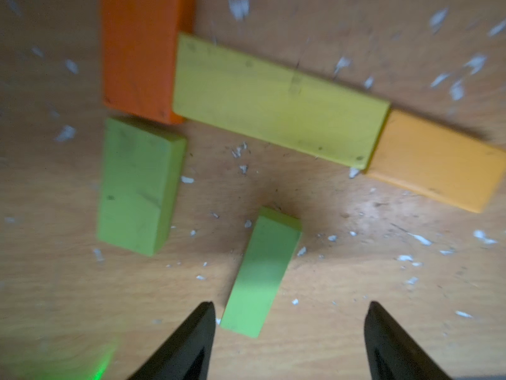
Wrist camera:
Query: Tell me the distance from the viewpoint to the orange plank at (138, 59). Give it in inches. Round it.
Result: 3 inches
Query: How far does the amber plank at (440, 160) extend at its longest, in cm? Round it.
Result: 6 centimetres
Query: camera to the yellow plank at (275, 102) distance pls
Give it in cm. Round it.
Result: 9 centimetres
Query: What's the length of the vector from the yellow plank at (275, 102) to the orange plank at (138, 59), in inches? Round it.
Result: 2 inches
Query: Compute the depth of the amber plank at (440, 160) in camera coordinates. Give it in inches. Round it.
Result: 4 inches
